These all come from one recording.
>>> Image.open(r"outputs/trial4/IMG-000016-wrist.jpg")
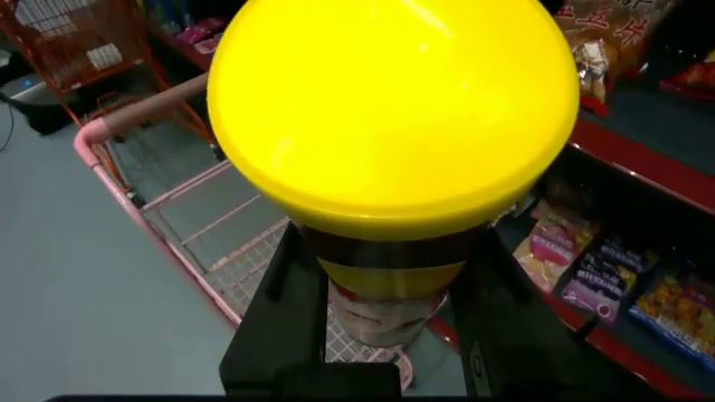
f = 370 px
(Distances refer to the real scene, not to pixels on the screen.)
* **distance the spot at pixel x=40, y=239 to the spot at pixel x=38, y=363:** 2 feet
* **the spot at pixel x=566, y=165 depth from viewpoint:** 3 feet
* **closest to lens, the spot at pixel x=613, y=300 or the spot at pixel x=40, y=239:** the spot at pixel x=613, y=300
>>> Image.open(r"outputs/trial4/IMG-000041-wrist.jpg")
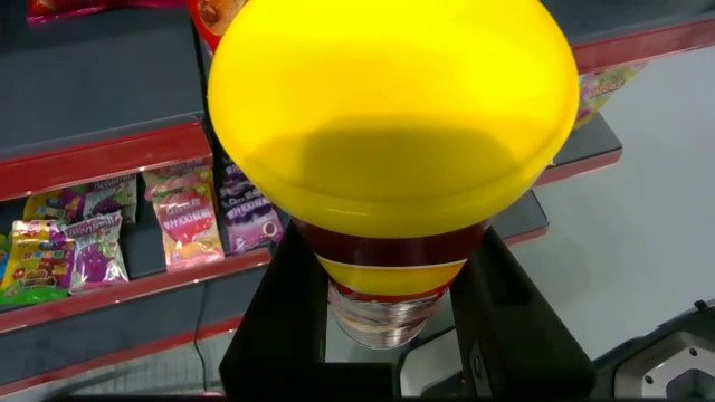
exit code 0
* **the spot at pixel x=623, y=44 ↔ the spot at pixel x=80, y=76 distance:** 2 feet
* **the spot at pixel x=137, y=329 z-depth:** 3 feet
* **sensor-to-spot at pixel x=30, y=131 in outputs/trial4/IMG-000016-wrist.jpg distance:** 7 feet
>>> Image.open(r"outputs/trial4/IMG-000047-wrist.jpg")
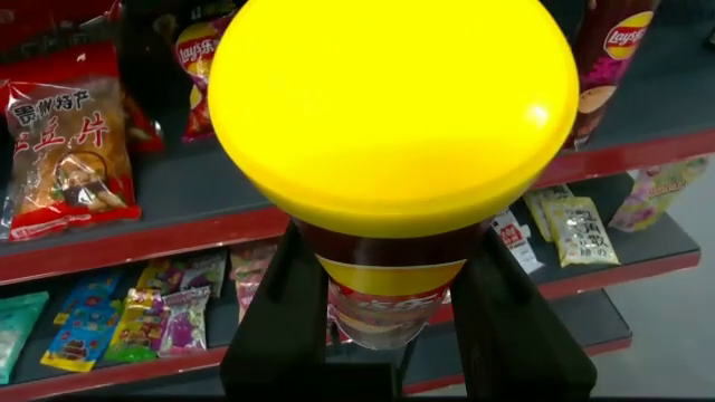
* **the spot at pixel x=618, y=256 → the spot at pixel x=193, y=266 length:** 3 feet
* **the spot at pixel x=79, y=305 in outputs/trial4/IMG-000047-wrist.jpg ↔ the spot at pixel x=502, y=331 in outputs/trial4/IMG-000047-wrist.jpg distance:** 3 feet
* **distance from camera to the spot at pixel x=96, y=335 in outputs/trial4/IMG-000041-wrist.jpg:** 3 feet
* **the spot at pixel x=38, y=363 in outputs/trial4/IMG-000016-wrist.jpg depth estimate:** 4 feet
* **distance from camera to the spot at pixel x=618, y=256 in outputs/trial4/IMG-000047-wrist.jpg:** 3 feet
